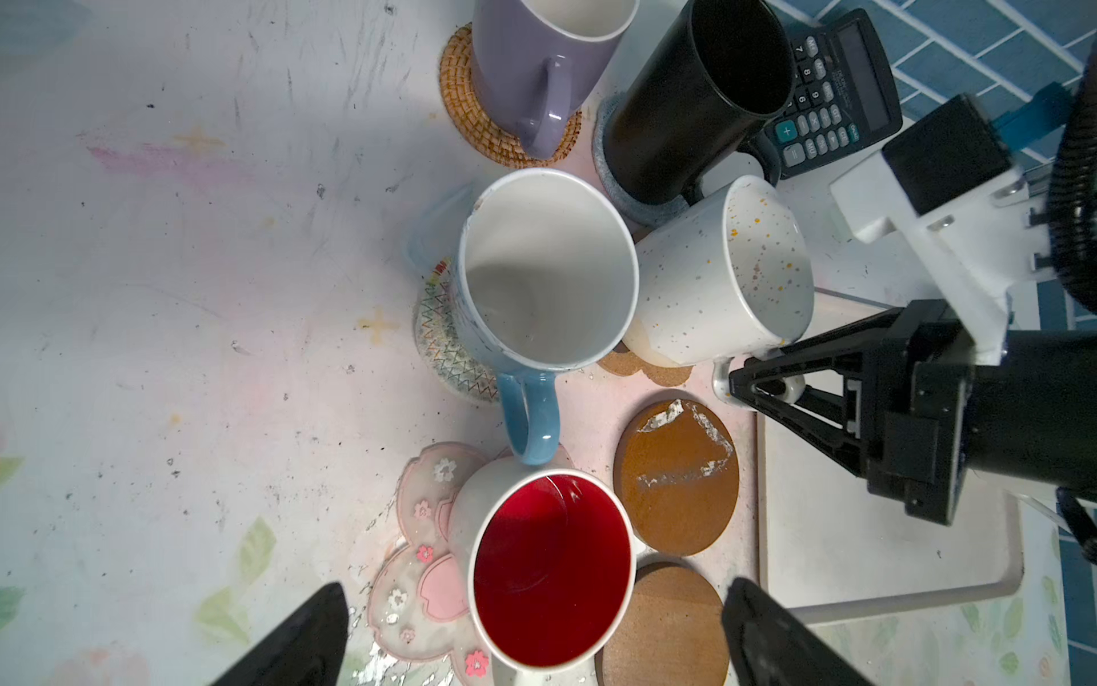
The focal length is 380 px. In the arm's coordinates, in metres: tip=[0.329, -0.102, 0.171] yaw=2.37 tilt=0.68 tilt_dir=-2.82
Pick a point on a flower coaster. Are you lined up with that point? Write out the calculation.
Flower coaster: pixel (416, 599)
Going straight down, the gripper lands at: (441, 490)
Offset right in the picture ≈ -0.013 m
Offset up in the picture ≈ -0.059 m
Picture right, in the arm's axes = (cos(yaw), sin(yaw)) = (cos(2.37), sin(2.37)) = (-0.717, 0.697)
Picture up, in the arm's axes = (-sin(yaw), cos(yaw)) = (-0.697, -0.717)
Move = offset right · picture right + offset up · picture up = -0.013 · (-0.717, 0.697) + (-0.059) · (-0.697, -0.717) = (0.050, 0.033) m
New position = tip + move = (0.329, -0.102) + (0.050, 0.033) = (0.379, -0.069) m
Length of the move = √(0.050² + 0.033²) = 0.060 m
Lined up (within 0.02 m)? 0.060 ≥ 0.02, so no
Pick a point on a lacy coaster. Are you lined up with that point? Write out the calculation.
Lacy coaster: pixel (444, 345)
Going straight down, the gripper lands at: (441, 490)
Offset right in the picture ≈ -0.002 m
Offset up in the picture ≈ 0.086 m
Picture right, in the arm's axes = (cos(yaw), sin(yaw)) = (cos(2.37), sin(2.37)) = (-0.717, 0.697)
Picture up, in the arm's axes = (-sin(yaw), cos(yaw)) = (-0.697, -0.717)
Move = offset right · picture right + offset up · picture up = -0.002 · (-0.717, 0.697) + 0.086 · (-0.697, -0.717) = (-0.059, -0.063) m
New position = tip + move = (0.329, -0.102) + (-0.059, -0.063) = (0.270, -0.165) m
Length of the move = √((-0.059)² + (-0.063)²) = 0.086 m
Lined up (within 0.02 m)? 0.086 ≥ 0.02, so no
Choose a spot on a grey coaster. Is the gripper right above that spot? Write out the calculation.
Grey coaster: pixel (652, 214)
Going straight down, the gripper lands at: (441, 490)
Offset right in the picture ≈ 0.163 m
Offset up in the picture ≈ 0.198 m
Picture right, in the arm's axes = (cos(yaw), sin(yaw)) = (cos(2.37), sin(2.37)) = (-0.717, 0.697)
Picture up, in the arm's axes = (-sin(yaw), cos(yaw)) = (-0.697, -0.717)
Move = offset right · picture right + offset up · picture up = 0.163 · (-0.717, 0.697) + 0.198 · (-0.697, -0.717) = (-0.255, -0.028) m
New position = tip + move = (0.329, -0.102) + (-0.255, -0.028) = (0.074, -0.130) m
Length of the move = √((-0.255)² + (-0.028)²) = 0.257 m
Lined up (within 0.02 m)? 0.257 ≥ 0.02, so no
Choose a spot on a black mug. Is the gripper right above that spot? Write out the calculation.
Black mug: pixel (683, 119)
Going straight down, the gripper lands at: (441, 490)
Offset right in the picture ≈ 0.129 m
Offset up in the picture ≈ 0.212 m
Picture right, in the arm's axes = (cos(yaw), sin(yaw)) = (cos(2.37), sin(2.37)) = (-0.717, 0.697)
Picture up, in the arm's axes = (-sin(yaw), cos(yaw)) = (-0.697, -0.717)
Move = offset right · picture right + offset up · picture up = 0.129 · (-0.717, 0.697) + 0.212 · (-0.697, -0.717) = (-0.240, -0.062) m
New position = tip + move = (0.329, -0.102) + (-0.240, -0.062) = (0.089, -0.164) m
Length of the move = √((-0.240)² + (-0.062)²) = 0.248 m
Lined up (within 0.02 m)? 0.248 ≥ 0.02, so no
